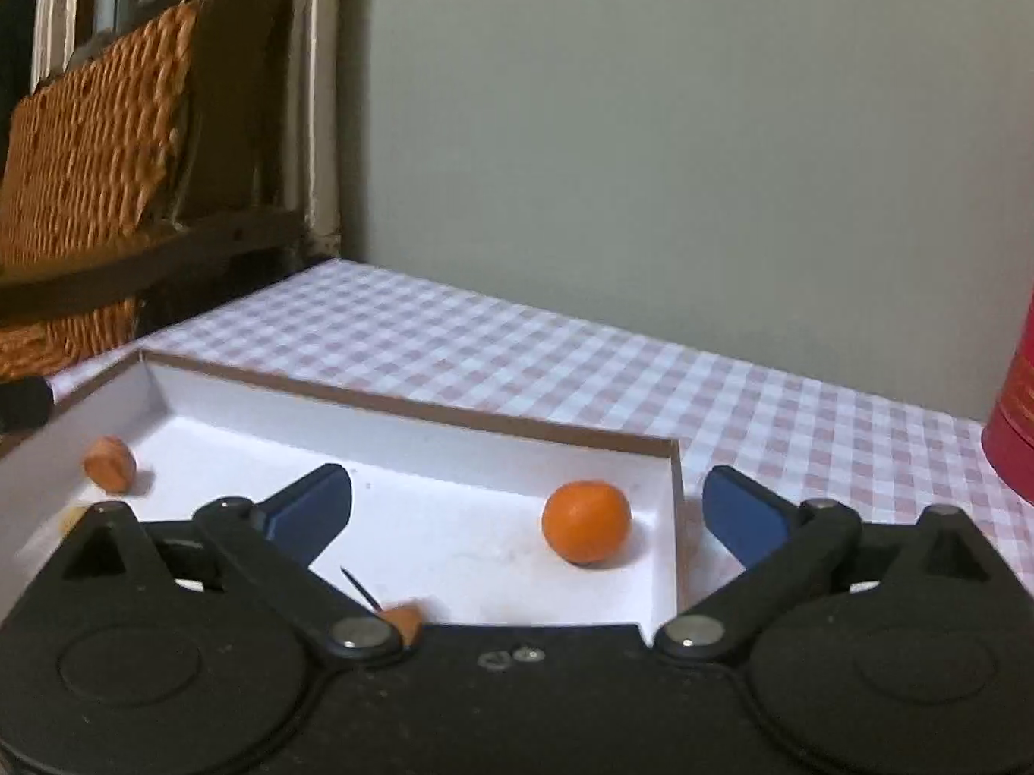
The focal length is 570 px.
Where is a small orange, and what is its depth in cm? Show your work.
Pixel: (587, 518)
Edges: (541, 522), (631, 522)
Size in the image = 631 − 541 = 90 px
Physical size ≈ 3.9 cm
Distance = focal length × physical size ÷ size in the image = 570 × 3.9 ÷ 90 = 24.7 cm
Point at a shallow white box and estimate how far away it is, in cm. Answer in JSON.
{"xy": [452, 486], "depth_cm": 28.0}
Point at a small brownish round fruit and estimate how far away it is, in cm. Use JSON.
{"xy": [111, 466], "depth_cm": 23.0}
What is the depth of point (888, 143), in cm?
36.4
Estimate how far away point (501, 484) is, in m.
0.275
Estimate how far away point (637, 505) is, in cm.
25.7
